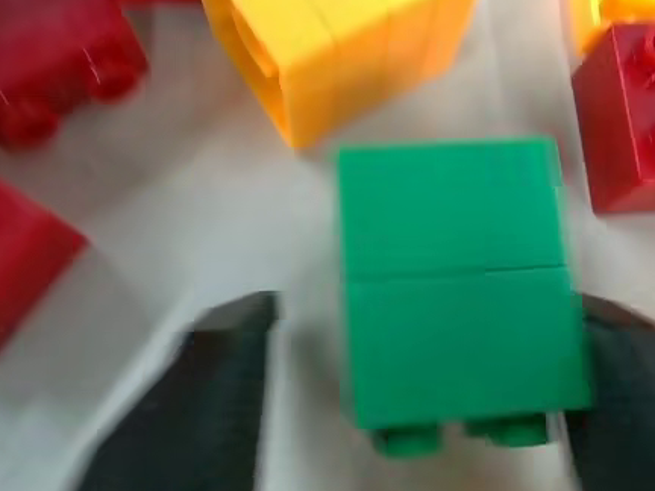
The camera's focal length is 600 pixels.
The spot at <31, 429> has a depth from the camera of 10.7 centimeters.
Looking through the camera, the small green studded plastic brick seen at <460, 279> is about 8.2 centimeters away.
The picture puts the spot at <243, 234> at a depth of 11.2 centimeters.
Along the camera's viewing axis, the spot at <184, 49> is 11.9 centimeters out.
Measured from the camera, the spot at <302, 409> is 10.4 centimeters away.
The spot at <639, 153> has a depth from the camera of 9.4 centimeters.
